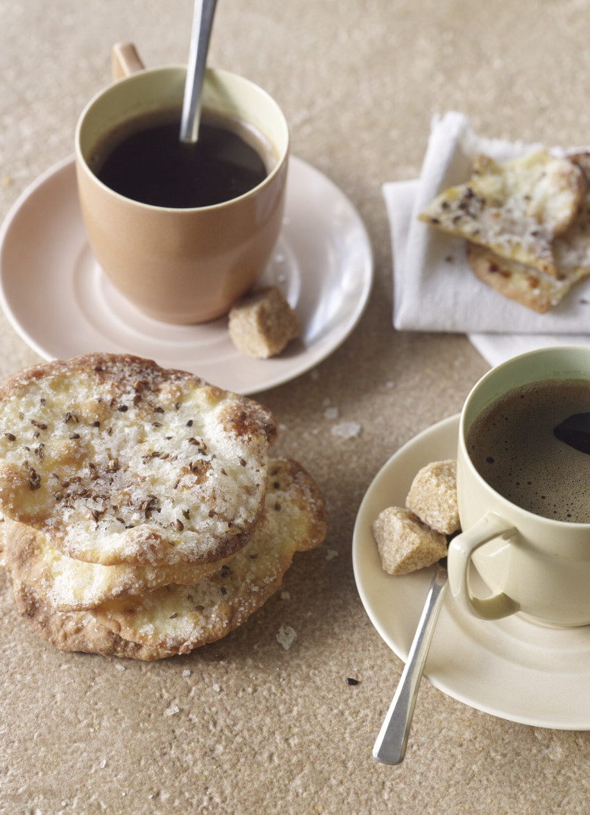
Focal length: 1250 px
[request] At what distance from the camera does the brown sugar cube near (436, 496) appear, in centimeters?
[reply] 41.8 cm
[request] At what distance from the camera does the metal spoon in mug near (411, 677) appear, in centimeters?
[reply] 38.7 cm
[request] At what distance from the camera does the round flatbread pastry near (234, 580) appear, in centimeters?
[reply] 41.0 cm
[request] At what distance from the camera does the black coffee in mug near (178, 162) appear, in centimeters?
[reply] 48.5 cm
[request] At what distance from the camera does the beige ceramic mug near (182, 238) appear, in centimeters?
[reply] 44.8 cm
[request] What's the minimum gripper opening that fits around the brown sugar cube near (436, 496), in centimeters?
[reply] 1.7 cm
